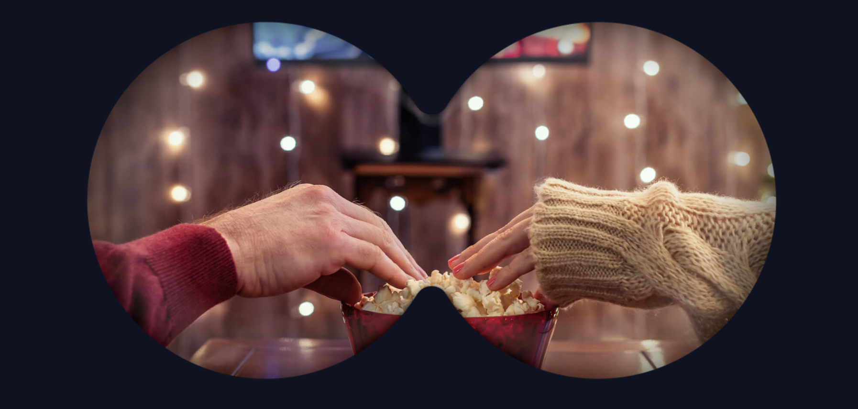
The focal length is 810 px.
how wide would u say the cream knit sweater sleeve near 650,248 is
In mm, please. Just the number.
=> 109
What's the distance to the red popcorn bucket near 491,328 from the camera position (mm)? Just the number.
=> 726
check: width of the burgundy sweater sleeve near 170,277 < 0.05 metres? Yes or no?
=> No
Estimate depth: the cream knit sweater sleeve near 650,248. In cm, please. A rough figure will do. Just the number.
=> 69
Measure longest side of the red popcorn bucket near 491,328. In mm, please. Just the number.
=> 187
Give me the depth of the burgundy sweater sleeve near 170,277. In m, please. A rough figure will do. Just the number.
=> 0.70
